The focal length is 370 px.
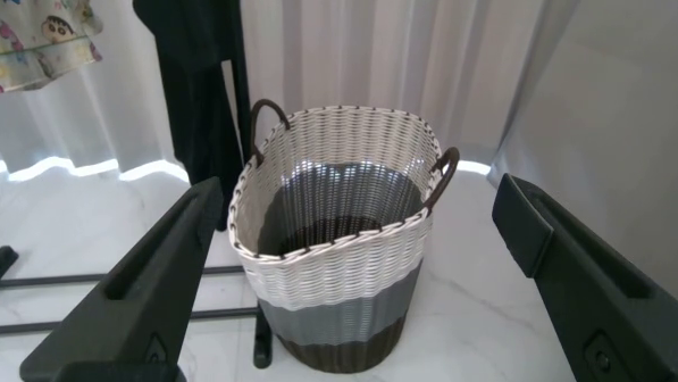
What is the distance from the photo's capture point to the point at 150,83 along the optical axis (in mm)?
1075

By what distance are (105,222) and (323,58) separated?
0.82 metres

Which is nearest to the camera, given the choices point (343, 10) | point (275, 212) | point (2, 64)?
point (2, 64)

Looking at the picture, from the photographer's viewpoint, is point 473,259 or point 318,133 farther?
point 473,259

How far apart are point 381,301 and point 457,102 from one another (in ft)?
3.04

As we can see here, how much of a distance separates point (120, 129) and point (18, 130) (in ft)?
1.07

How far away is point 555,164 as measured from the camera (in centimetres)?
115.4

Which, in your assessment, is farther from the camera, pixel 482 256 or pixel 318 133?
pixel 482 256

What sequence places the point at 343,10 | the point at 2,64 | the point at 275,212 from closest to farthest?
1. the point at 2,64
2. the point at 275,212
3. the point at 343,10

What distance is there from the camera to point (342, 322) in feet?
2.04

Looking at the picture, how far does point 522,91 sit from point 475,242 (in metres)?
0.59

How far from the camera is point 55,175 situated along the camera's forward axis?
1.20m

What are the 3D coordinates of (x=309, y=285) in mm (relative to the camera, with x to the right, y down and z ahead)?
(-43, 137, 522)

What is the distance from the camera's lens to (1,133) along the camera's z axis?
1121mm

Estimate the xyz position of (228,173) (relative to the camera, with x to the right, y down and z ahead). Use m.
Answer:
(-0.187, -0.029, 0.617)

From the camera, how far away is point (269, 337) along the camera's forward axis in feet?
2.71

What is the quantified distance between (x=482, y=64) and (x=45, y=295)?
142.2cm

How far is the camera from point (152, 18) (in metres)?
0.45

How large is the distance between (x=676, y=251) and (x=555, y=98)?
1.807 ft

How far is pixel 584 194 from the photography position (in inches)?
41.47

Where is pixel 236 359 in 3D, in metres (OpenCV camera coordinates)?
(-0.226, 0.371, 0.789)

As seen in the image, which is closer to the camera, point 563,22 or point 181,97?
point 181,97

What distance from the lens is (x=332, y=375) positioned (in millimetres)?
775
